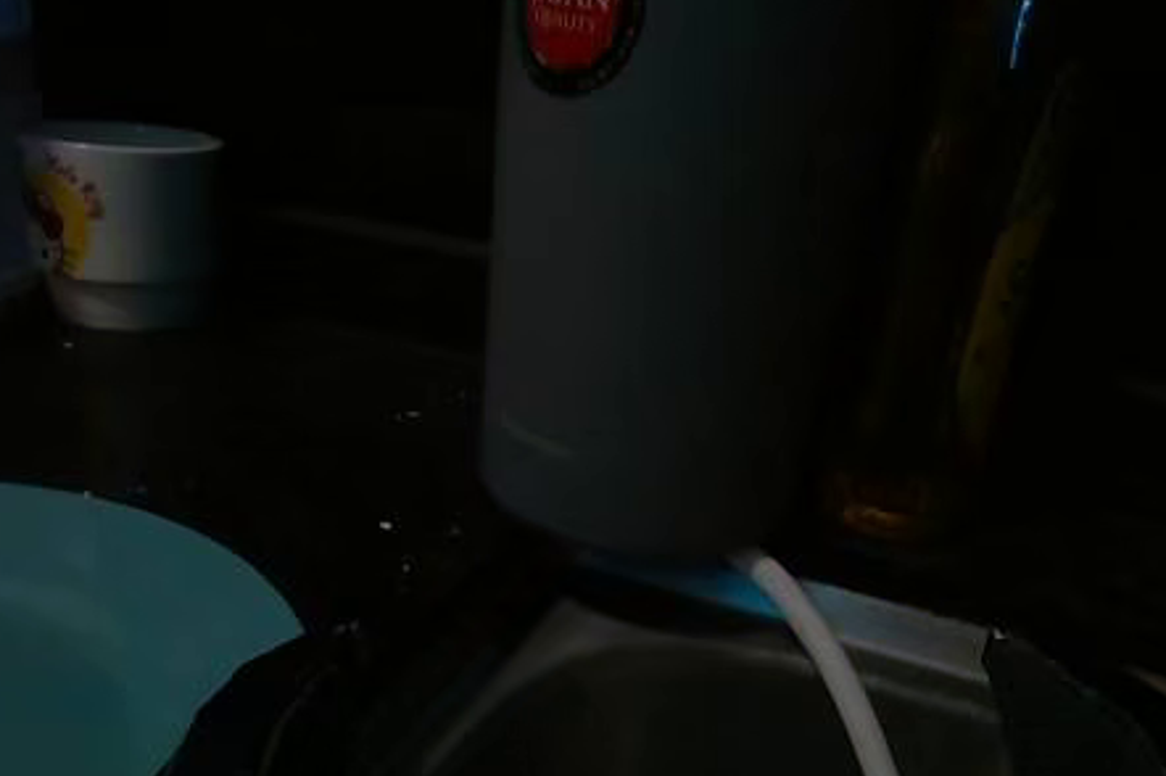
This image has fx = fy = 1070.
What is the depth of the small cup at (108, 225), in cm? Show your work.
Actual span ≈ 7.5 cm
Opposite edges: (30, 225), (212, 225)
Apparent span = 212 - 30 = 182 px
Depth = focal length × actual span / apparent span = 1070 × 7.5 / 182 = 44.1 cm
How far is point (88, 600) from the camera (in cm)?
26.1
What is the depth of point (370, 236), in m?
0.486
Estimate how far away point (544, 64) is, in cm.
28.8
